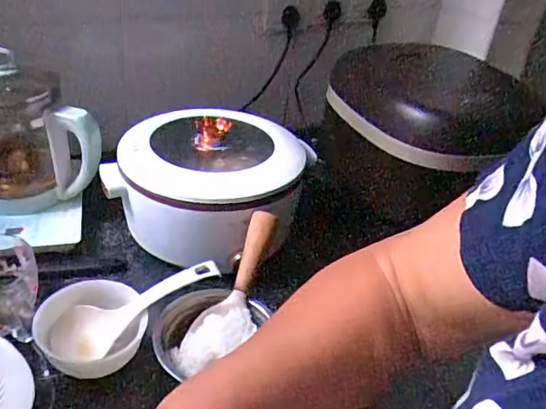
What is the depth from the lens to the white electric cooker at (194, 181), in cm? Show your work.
Edges: (101, 163), (315, 163)
Actual size across the line of sight ≈ 30.7 cm
Size in pixels = 315 - 101 = 214 px
Focal length ≈ 500 px
Depth = focal length × actual size / size in pixels = 500 × 30.7 / 214 = 71.7 cm
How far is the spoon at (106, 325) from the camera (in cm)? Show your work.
Edges: (50, 332), (220, 275)
Actual size across the line of sight ≈ 19.8 cm
Size in pixels = √((220 - 50)² + (332 - 275)²) = 179 px
Depth = focal length × actual size / size in pixels = 500 × 19.8 / 179 = 55.3 cm
